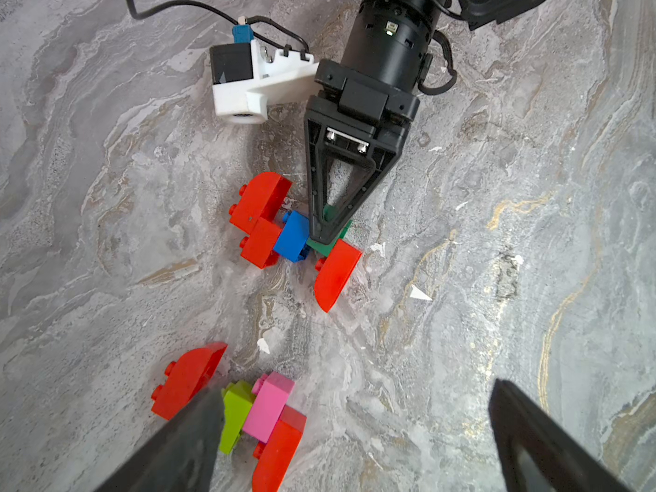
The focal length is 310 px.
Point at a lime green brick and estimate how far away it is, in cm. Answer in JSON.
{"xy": [236, 409], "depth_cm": 21.0}
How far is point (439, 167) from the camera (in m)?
0.287
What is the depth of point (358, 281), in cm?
26.2
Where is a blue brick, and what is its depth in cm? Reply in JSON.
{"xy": [294, 235], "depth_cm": 22.9}
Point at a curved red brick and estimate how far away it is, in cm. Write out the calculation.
Location: (336, 272)
Opposite edges: (317, 301), (348, 243)
Size in pixels = √((348 − 317)² + (301 − 243)²) = 66 px
True size ≈ 4.6 cm
Depth = focal length × true size / size in pixels = 310 × 4.6 / 66 = 21.6 cm
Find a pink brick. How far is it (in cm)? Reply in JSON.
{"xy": [268, 400], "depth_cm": 21.2}
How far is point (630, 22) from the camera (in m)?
0.336
